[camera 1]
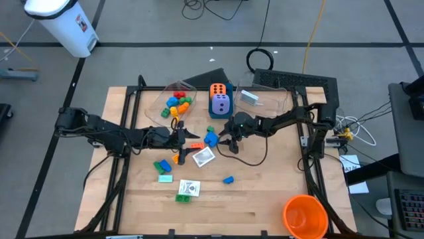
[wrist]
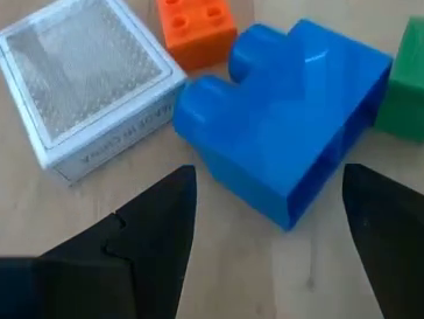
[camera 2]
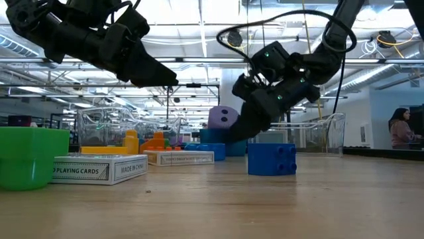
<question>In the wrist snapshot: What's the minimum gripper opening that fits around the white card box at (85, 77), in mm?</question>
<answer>66 millimeters</answer>
